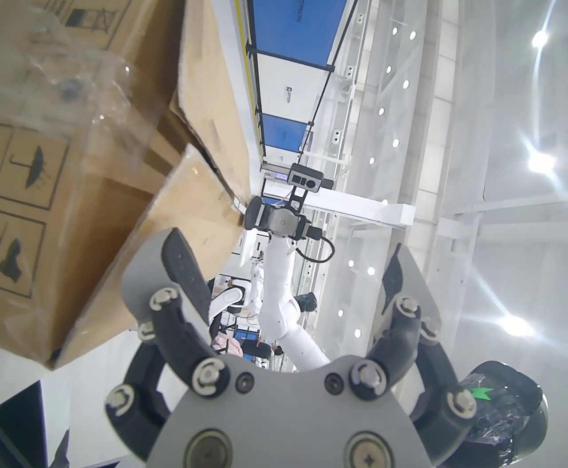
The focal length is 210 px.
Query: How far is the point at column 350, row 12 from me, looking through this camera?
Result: ~1.92m
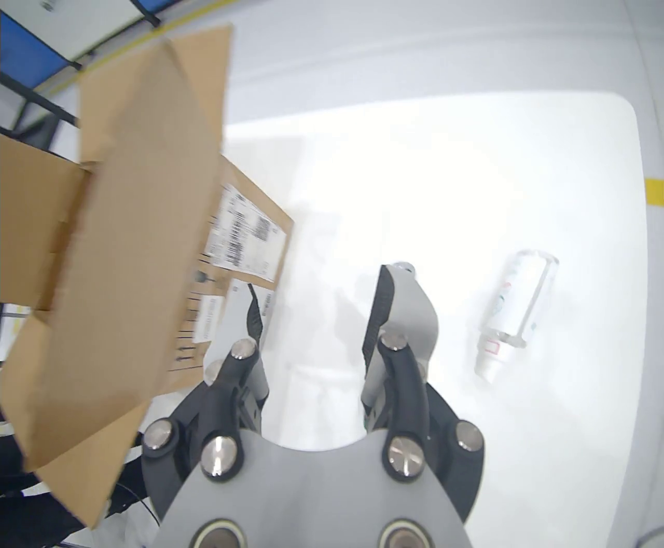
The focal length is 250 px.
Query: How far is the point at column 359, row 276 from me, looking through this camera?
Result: ~0.34m
